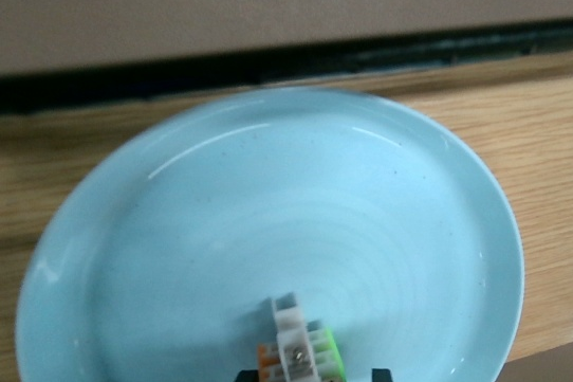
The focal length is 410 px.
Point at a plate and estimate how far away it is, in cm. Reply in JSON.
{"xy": [264, 265], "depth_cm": 15.8}
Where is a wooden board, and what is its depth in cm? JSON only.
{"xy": [559, 191], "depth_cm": 18.7}
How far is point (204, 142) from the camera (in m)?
0.132
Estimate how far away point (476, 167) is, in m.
0.156
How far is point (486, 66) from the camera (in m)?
0.156
